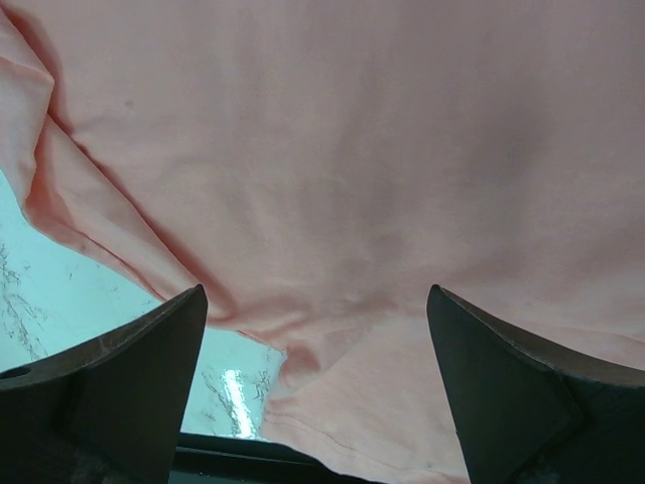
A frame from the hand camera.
The cloth near 333,151 has a depth from the camera of 18 cm.
The distance of point 301,282 from the cloth near 333,151 is about 7 cm.
As the crow flies, point 263,432 to point 398,383 is 10 cm.
In this image, the depth of point 398,383 is roughly 21 cm.
From the lens, point 381,288 is about 20 cm away.
